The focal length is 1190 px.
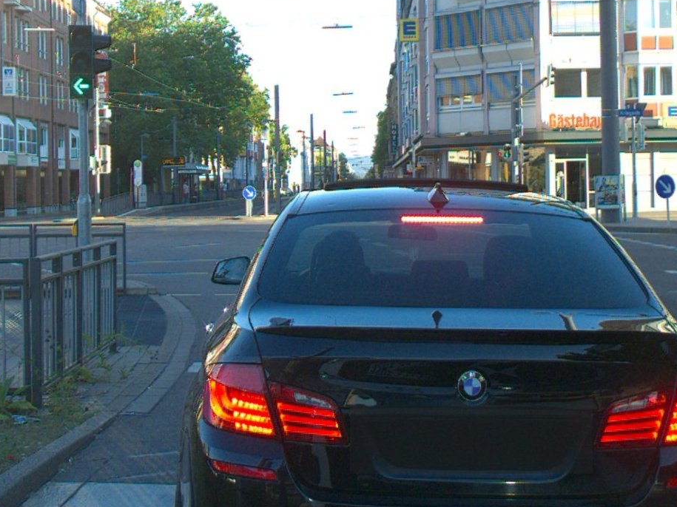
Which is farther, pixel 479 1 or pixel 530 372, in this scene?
pixel 479 1

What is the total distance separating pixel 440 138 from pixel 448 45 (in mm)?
4579

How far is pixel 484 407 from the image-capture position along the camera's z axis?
3372mm

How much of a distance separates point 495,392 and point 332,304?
71 centimetres

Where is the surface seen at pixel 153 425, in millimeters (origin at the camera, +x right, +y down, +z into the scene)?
(-1131, 1001, 7353)

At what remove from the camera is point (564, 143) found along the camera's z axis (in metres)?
56.9

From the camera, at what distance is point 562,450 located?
10.6 ft

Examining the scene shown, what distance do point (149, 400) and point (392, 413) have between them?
5.10 meters

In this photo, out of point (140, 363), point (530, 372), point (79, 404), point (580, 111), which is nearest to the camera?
point (530, 372)

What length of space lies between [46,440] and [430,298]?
12.4ft

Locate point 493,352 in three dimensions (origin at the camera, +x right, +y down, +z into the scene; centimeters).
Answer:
(43, 26, 337)

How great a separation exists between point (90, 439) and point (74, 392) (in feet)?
4.21

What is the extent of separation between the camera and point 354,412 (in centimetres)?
346

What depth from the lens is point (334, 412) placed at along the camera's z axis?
3.49m

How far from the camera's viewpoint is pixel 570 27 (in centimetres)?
5644

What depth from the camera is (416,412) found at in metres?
3.38

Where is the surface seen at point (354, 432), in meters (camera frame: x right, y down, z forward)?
(0.04, 0.49, 3.49)

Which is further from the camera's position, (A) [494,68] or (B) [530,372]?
(A) [494,68]

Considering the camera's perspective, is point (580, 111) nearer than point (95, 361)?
No

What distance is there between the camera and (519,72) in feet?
187

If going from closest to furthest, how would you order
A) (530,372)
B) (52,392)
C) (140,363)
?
1. (530,372)
2. (52,392)
3. (140,363)

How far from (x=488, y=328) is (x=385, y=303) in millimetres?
301

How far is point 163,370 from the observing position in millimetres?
9345
